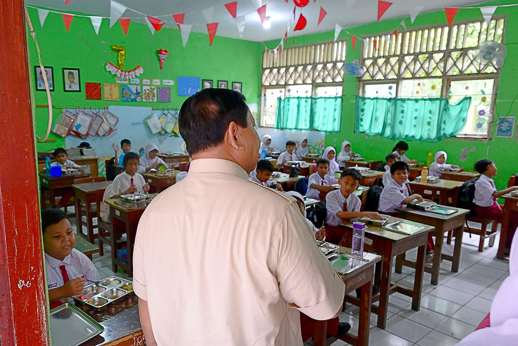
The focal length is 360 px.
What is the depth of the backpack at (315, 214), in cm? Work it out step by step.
Edges: (318, 201), (318, 228)
Actual size ≈ 28.6 cm
Size in pixels = 228 − 201 = 27 px
Distance from the camera = focal length × actual size ÷ size in pixels = 360 × 28.6 ÷ 27 = 381.3 cm
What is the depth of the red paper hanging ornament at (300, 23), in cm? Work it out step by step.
Edges: (302, 13), (295, 30)
Actual size ≈ 29.1 cm
Size in pixels = √((302 − 295)² + (30 − 13)²) = 18 px
Distance from the camera = focal length × actual size ÷ size in pixels = 360 × 29.1 ÷ 18 = 582.0 cm
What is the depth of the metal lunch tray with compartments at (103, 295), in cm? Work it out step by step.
Edges: (73, 298), (132, 282)
Actual size ≈ 31.8 cm
Size in pixels = √((132 − 73)² + (298 − 282)²) = 61 px
Distance from the camera = focal length × actual size ÷ size in pixels = 360 × 31.8 ÷ 61 = 187.7 cm
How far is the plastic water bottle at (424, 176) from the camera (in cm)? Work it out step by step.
Edges: (425, 166), (423, 184)
Actual size ≈ 27.3 cm
Size in pixels = √((425 − 423)² + (184 − 166)²) = 18 px
Distance from the camera = focal length × actual size ÷ size in pixels = 360 × 27.3 ÷ 18 = 546.0 cm
